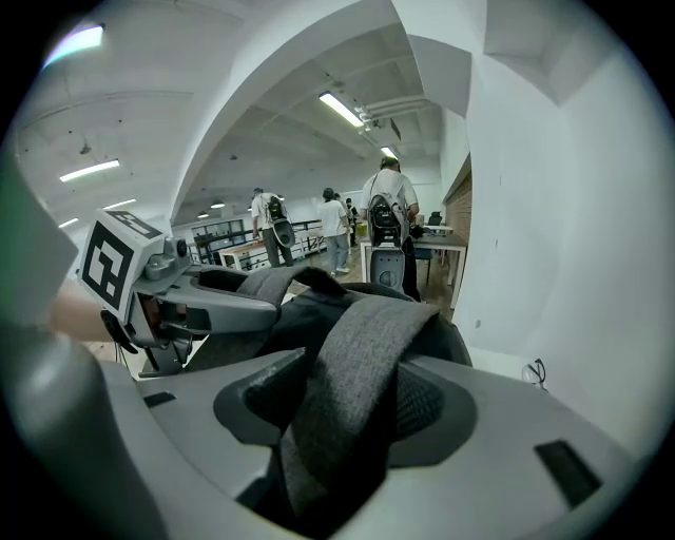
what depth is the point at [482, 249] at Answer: 0.40 metres
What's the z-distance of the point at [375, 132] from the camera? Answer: 2.77 metres
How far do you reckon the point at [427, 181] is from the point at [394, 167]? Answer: 4.81 metres
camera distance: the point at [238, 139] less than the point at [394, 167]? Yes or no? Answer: no
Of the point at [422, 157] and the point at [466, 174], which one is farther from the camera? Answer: the point at [422, 157]
